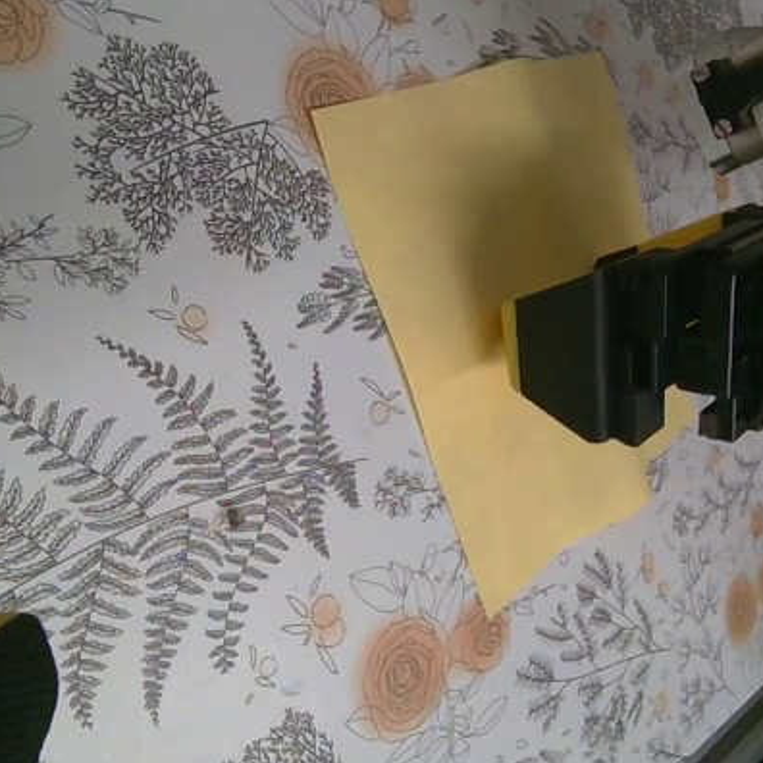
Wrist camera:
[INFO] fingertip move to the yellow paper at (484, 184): Right by 0.031m / up by 0.007m / forward by 0.234m.
